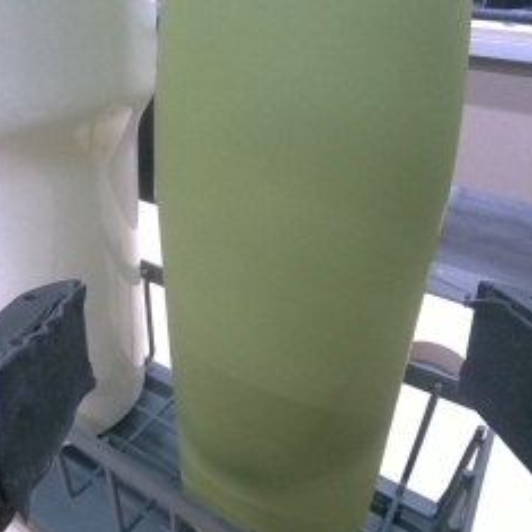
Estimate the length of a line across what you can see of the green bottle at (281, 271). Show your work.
Actual size ≈ 6.1 cm
Opposite edges: (166, 271), (426, 271)
Apparent size = 426 - 166 = 260 px
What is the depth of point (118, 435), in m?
0.221
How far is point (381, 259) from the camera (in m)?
0.101
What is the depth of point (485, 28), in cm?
134.9
